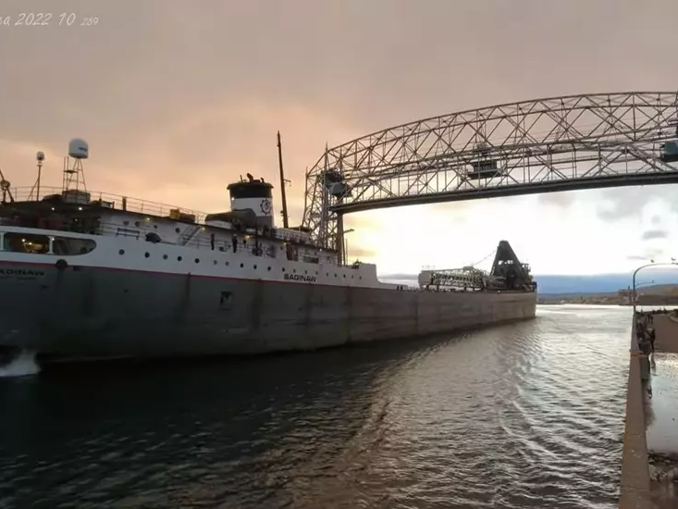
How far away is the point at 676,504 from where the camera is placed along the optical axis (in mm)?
6522

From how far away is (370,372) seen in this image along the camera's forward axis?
2277 cm

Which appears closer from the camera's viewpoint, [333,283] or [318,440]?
[318,440]

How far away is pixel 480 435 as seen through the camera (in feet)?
41.2

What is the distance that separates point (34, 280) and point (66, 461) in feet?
32.4

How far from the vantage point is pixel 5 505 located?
9.13 meters

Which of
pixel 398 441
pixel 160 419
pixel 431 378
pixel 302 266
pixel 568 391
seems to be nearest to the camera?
pixel 398 441

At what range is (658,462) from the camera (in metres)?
8.39

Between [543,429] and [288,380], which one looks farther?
[288,380]

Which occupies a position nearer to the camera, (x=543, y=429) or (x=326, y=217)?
(x=543, y=429)

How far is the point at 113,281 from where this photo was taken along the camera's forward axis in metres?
20.2

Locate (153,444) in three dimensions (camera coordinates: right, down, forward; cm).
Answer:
(-441, 454, 1229)

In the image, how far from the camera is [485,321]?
56.7 metres

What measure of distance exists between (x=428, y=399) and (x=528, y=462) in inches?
264

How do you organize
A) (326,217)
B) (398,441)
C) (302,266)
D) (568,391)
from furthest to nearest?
(326,217), (302,266), (568,391), (398,441)

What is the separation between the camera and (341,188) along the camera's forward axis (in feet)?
169

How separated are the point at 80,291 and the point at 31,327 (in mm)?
2182

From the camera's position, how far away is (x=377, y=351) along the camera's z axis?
30.9m

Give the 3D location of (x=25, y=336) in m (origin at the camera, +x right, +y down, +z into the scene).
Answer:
(-11.86, 3.11, 19.89)

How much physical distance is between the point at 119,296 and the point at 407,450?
45.4ft

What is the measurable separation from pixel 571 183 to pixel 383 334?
2142cm

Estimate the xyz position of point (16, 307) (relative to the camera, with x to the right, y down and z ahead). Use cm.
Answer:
(-1165, 193, 1900)

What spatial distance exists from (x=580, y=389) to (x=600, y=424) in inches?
212
